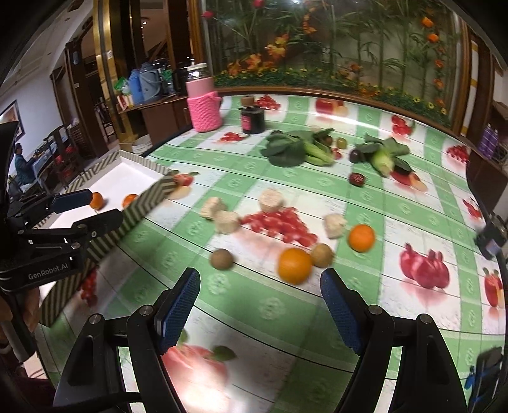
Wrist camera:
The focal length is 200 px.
Tell me how wide the small orange @ 295,263 is. A rough figure will do. Tell me briefly. -> From the image, the width of the small orange @ 295,263 is estimated at 30 mm.
How far away does the small orange @ 295,263 sit from the point where this was shot? A rough figure will do. Tell me briefly. -> The range from the camera to the small orange @ 295,263 is 162 mm.
